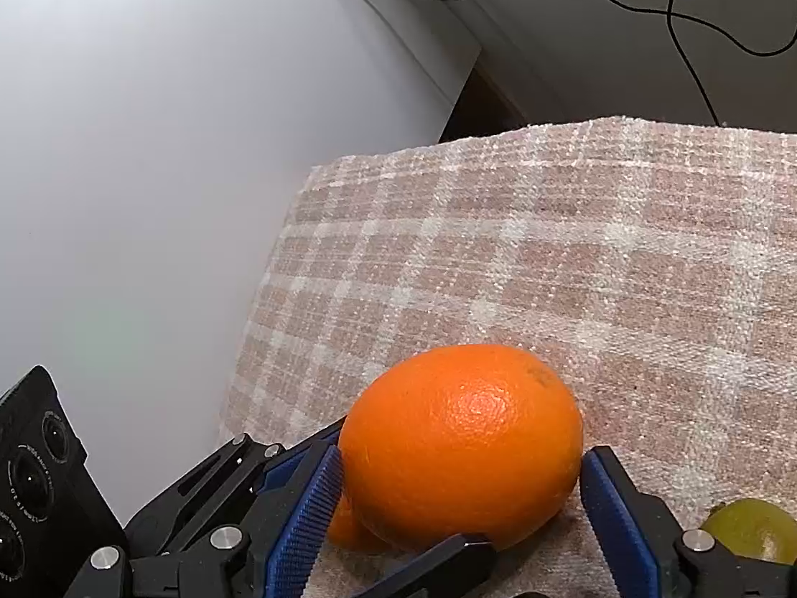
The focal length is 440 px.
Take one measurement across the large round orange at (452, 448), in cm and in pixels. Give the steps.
True size ≈ 6.7 cm
Edge pixels: (339, 448), (582, 448)
Size in pixels = 582 - 339 = 243 px
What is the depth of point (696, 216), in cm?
13.6
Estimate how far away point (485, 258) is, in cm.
18.8
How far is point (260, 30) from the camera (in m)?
0.275
